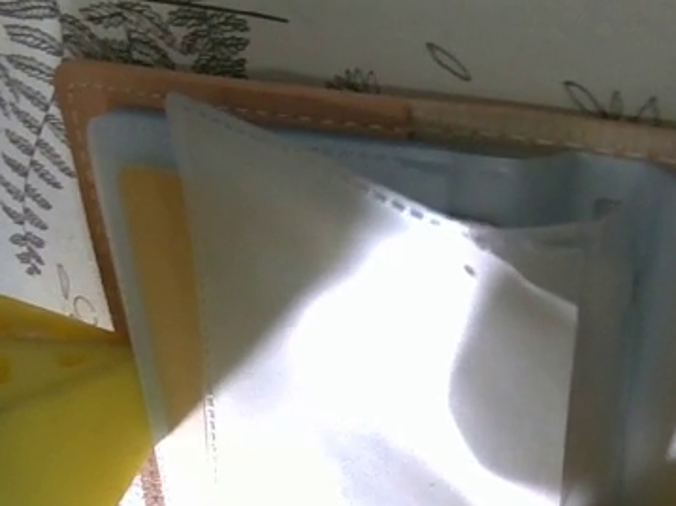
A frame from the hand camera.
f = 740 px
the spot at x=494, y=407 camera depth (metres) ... 0.080
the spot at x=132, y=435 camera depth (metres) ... 0.115
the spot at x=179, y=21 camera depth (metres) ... 0.097
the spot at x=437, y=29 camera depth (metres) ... 0.077
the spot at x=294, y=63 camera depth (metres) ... 0.089
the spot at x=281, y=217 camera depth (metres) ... 0.088
